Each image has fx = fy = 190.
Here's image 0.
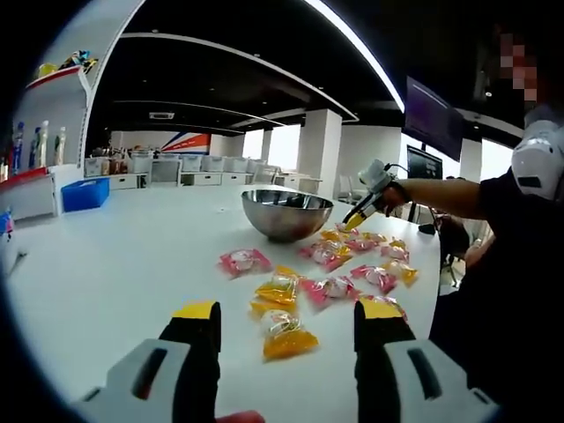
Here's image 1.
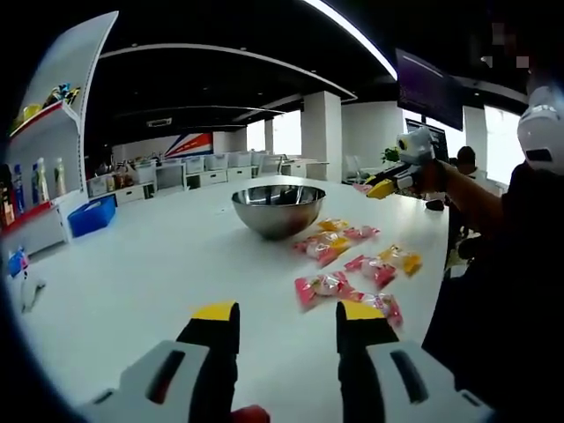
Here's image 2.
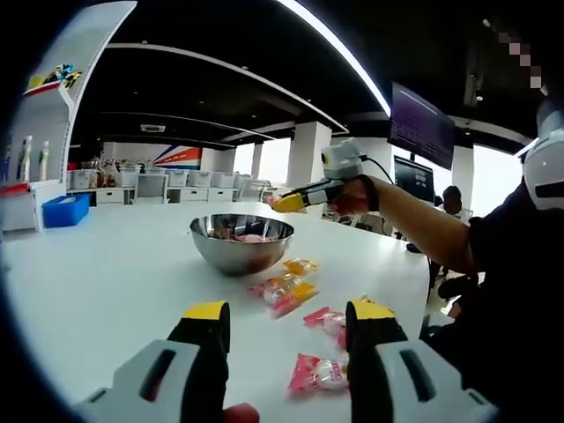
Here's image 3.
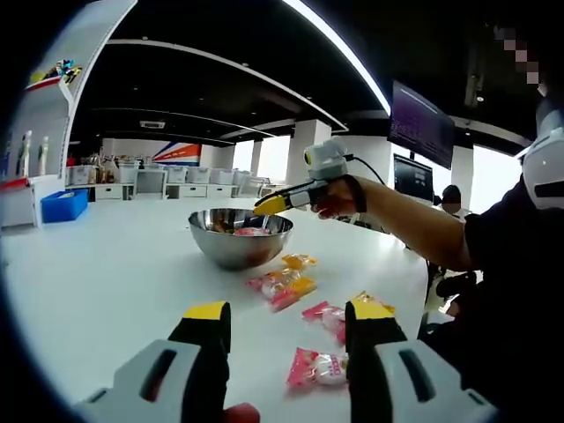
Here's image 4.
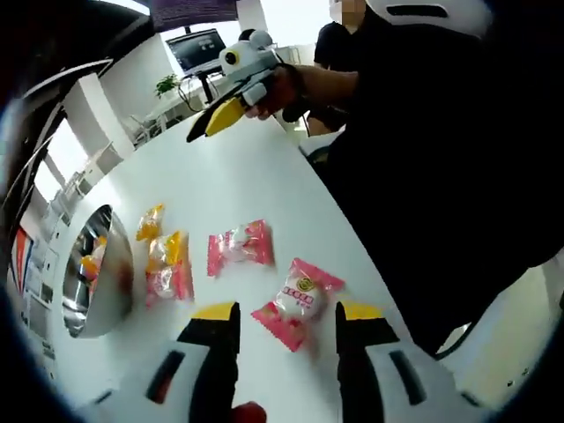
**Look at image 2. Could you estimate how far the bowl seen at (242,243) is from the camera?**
10.0 inches

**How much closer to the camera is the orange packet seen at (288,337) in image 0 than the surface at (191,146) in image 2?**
234.0 inches

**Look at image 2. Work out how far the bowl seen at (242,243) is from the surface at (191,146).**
289.7 inches

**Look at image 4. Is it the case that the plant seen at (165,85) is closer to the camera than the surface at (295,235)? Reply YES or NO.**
NO

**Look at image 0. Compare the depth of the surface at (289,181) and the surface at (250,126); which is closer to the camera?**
The surface at (289,181)

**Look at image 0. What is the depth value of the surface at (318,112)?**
166.3 inches

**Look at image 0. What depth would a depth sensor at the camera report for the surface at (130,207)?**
18.1 inches

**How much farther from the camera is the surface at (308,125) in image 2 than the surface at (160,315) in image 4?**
167.5 inches

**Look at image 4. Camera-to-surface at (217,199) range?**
9.9 inches

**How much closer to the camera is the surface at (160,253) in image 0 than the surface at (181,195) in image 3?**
73.3 inches

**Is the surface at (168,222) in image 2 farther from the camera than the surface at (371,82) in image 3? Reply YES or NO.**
NO

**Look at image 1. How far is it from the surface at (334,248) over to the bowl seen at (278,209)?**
4.7 inches

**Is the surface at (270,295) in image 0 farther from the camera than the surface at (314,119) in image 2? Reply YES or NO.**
NO

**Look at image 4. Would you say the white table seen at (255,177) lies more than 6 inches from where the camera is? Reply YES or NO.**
YES

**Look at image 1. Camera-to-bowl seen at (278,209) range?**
12.0 inches

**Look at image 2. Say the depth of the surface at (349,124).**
168.9 inches

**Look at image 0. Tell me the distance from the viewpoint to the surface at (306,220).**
12.9 inches

